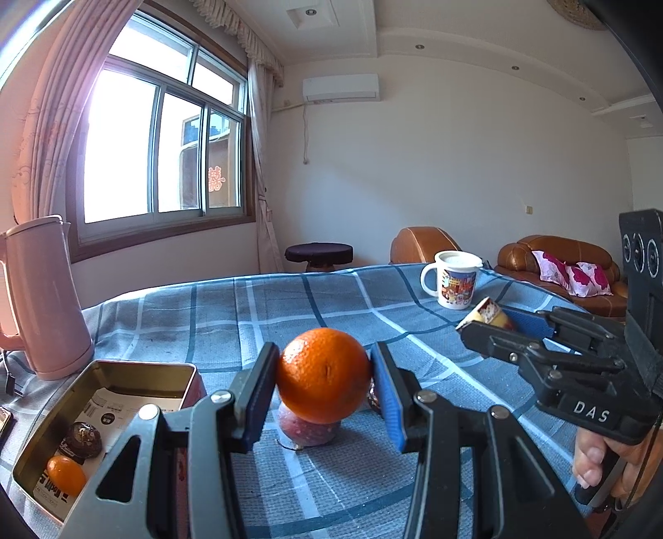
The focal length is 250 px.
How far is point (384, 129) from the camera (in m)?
2.16
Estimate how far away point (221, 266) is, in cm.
187.1
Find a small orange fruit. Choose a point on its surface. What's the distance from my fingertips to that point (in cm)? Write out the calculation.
Where the fingertips would meet: at (323, 349), depth ≈ 13.1 cm
Small orange fruit: at (323, 373), depth ≈ 9.8 cm
Forward = object depth - fingertip depth = 9.8 - 13.1 = -3.3 cm
Right of the fingertips ≈ 0.0 cm
Down from the fingertips ≈ 0.1 cm
Distance = sqrt(forward^2 + right^2 + down^2) = sqrt((-3.3)^2 + 0.0^2 + 0.1^2) = 3.3 cm
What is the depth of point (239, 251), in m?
2.13
